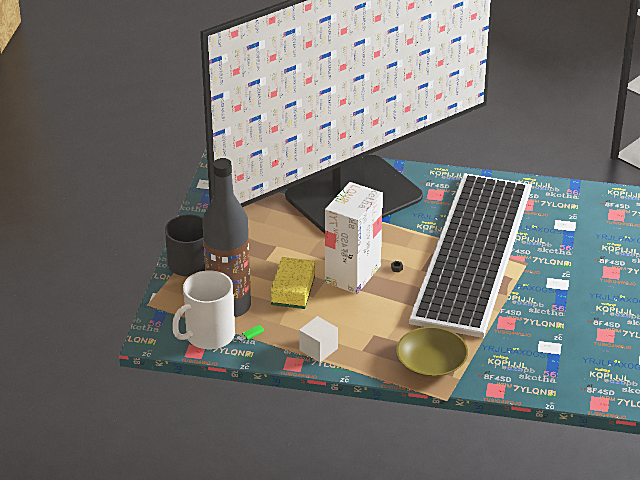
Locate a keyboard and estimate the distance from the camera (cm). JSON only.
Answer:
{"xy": [471, 256], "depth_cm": 300.7}

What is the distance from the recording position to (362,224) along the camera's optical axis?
9.428 feet

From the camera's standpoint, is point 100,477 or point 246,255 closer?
point 246,255

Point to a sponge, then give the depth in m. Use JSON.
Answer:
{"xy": [293, 283], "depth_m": 2.923}

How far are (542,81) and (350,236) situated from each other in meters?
1.990

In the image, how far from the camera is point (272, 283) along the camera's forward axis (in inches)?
117.22

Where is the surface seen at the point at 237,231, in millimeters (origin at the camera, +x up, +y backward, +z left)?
(14, -2795, 136)

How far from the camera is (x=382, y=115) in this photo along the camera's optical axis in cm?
309.3

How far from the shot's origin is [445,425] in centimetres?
368.6

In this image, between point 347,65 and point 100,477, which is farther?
point 100,477

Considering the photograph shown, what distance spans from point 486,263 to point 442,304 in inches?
5.33

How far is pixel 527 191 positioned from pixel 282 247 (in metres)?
0.478

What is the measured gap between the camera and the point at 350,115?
304.3cm

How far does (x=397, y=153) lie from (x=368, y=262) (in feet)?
5.070

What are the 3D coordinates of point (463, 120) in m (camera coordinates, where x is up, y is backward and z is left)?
(0.324, -4.590, -0.388)

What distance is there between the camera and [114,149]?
176.74 inches

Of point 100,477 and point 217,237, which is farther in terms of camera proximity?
point 100,477

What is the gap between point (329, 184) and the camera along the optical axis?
3.186m

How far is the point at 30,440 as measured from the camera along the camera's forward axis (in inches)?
143.85
